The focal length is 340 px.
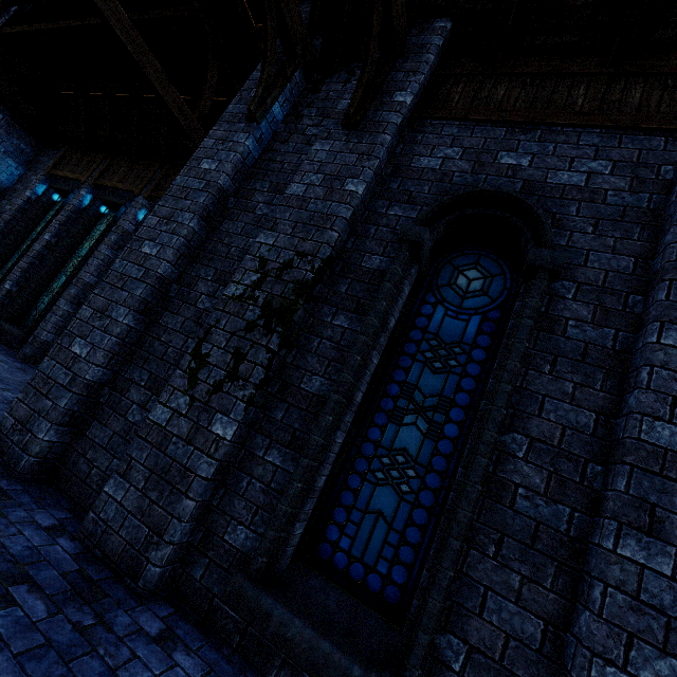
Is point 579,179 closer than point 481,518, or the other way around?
point 481,518

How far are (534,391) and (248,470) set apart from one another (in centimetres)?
266

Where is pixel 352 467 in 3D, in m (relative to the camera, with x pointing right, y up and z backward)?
(0.14, -1.29, -3.41)

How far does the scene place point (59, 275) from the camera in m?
11.0

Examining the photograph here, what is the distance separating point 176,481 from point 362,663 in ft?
6.60

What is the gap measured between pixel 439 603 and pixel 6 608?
8.99 ft

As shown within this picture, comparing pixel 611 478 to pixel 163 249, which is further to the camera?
pixel 163 249

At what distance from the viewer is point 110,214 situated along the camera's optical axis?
38.2 ft

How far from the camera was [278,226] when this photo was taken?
3975mm

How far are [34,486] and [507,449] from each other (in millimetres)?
4698

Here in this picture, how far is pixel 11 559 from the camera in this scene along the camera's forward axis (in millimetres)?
2502

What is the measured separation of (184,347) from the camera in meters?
4.02

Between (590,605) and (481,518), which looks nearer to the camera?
(590,605)

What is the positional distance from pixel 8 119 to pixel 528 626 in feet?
66.0

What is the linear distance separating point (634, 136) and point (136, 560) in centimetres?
625

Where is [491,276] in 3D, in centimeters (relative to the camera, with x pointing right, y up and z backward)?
(172, 70, -381)

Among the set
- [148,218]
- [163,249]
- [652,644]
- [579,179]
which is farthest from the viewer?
[148,218]

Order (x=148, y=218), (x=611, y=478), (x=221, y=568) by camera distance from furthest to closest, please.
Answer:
1. (x=148, y=218)
2. (x=221, y=568)
3. (x=611, y=478)

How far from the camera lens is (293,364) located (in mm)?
3535

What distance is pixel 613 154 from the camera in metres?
3.50

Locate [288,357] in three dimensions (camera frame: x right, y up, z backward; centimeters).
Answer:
(-53, -20, -359)

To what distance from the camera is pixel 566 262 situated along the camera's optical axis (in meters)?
3.19

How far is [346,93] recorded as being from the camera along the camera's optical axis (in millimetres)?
4625
